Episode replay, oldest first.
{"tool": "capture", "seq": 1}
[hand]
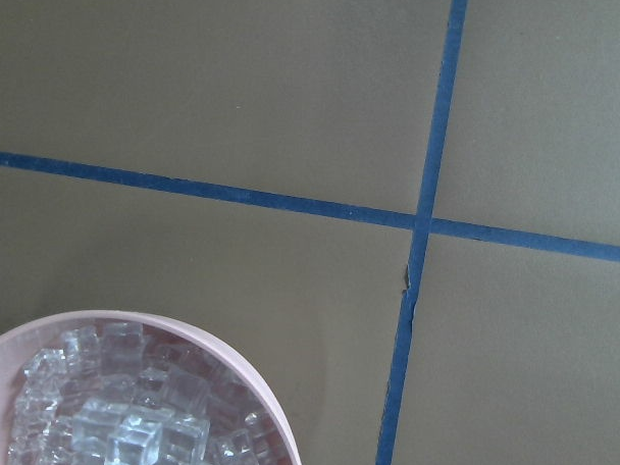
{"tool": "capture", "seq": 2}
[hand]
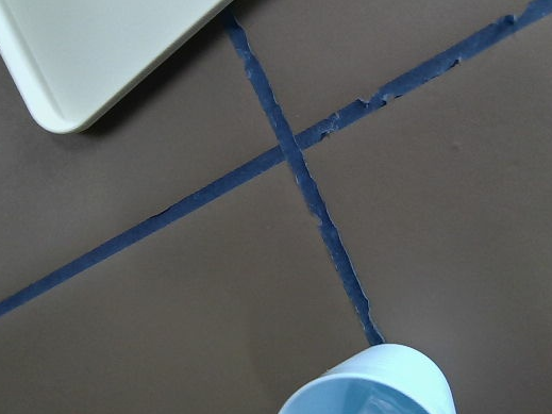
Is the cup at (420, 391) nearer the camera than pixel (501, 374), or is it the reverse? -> the cup at (420, 391)
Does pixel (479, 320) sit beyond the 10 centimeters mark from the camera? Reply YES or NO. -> YES
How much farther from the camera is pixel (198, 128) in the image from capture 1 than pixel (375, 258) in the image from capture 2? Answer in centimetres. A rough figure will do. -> 6 centimeters
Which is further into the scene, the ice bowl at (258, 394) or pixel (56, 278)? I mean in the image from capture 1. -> pixel (56, 278)
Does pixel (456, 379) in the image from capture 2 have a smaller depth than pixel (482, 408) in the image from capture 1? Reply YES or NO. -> YES
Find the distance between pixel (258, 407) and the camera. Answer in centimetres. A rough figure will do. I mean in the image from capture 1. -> ~27 centimeters
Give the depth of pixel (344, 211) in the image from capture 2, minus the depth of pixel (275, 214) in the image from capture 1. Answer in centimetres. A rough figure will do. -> -5 centimeters
